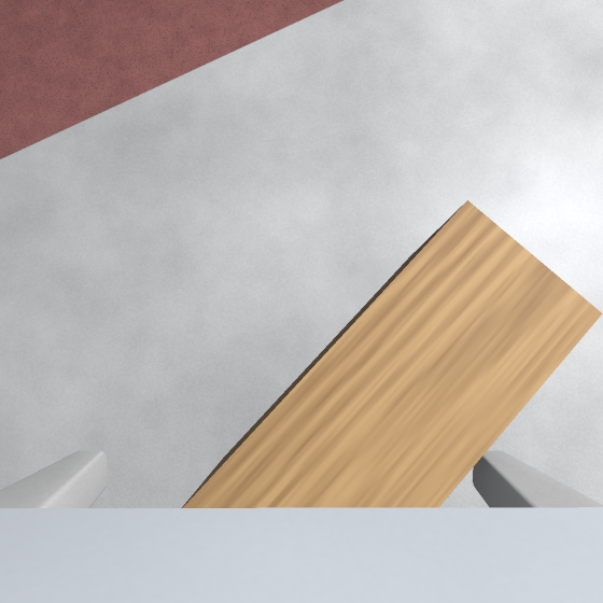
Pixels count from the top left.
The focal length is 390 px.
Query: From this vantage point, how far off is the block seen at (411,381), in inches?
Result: Roughly 3.7 inches
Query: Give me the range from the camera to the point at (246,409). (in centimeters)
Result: Roughly 15.0 centimeters
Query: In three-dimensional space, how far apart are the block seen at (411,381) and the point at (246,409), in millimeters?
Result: Roughly 76 millimeters
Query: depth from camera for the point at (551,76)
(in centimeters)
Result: Roughly 16.8 centimeters
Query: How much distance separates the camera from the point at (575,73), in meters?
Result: Roughly 0.168 meters
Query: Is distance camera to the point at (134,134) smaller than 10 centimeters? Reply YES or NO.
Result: NO
